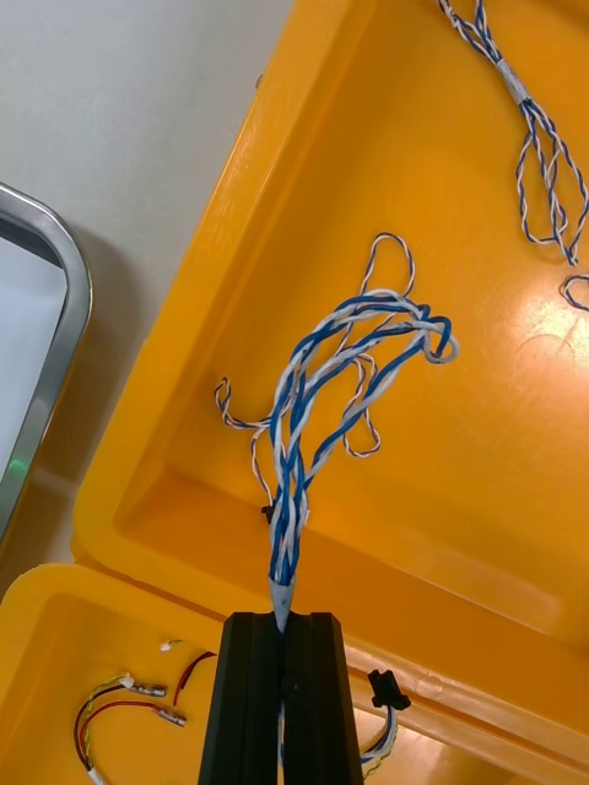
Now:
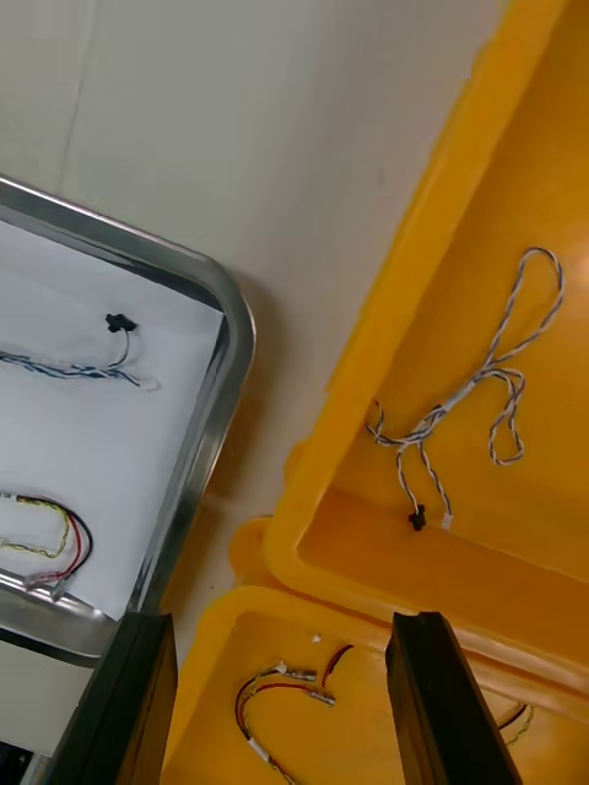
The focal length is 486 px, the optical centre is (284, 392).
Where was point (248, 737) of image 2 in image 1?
[88, 768]
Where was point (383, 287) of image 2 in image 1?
[201, 232]
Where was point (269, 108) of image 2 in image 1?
[128, 70]
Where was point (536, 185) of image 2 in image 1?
[387, 172]
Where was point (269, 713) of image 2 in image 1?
[114, 737]
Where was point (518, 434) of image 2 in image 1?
[373, 425]
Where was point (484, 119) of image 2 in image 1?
[297, 69]
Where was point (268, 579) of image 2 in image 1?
[85, 558]
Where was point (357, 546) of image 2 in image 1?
[194, 529]
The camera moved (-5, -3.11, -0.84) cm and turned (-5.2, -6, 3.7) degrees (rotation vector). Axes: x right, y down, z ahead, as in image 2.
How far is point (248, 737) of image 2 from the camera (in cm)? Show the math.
In image 1: (88, 768)
Lens distortion: too large to triangulate
Estimated depth ≈ 33.7 cm
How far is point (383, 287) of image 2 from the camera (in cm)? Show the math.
In image 1: (201, 232)
Lens distortion: small
Corrected for the turn = (201, 232) rotated by (5.2, 6, -3.7) degrees = (239, 188)
Parallax in x = 239 - 383 = -144 px
Pixels from centre = 239 - 284 = -45 px
Depth = (focal length × move right - pixels from centre × move ahead) / parallax = (486 × (-5) - (-45) × (-0.84)) / (-144) = (-2430 - 37.8) / (-144) = -2467.8 / (-144) = 17.1 cm
